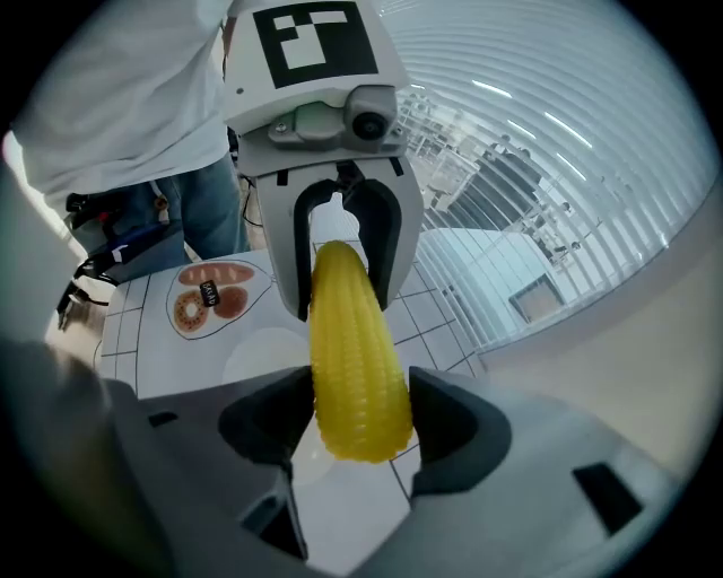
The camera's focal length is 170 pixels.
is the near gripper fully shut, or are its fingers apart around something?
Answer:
apart, around an object
Find the real distance, not the image one, between the corn cob seen at (353, 350) and the surface at (203, 289). Report lengths in inches. Use a full sentence.
Answer:
Measured in 3D, the distance from the corn cob seen at (353, 350) to the surface at (203, 289) is 9.7 in.
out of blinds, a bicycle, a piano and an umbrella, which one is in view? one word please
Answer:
blinds
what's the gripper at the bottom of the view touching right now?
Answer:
a yellow corn cob
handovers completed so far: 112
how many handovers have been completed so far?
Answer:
112 handovers
For the log: distance between the spot seen at (261, 352) and the spot seen at (208, 297)? Report lengths in inches. Use a full sentence.
Answer:
The 3D distance between the spot seen at (261, 352) and the spot seen at (208, 297) comes to 4.5 in.
How much further away from here is the spot seen at (208, 297) than the corn cob seen at (353, 350)? Report lengths in inches. Use a full sentence.
Answer:
Relative to the camera, the spot seen at (208, 297) is deeper than the corn cob seen at (353, 350) by 4.1 in.
Find the depth of the spot seen at (261, 352). Report lengths in inches. Use a full sentence.
Answer:
In this image, the depth of the spot seen at (261, 352) is roughly 7.0 in.
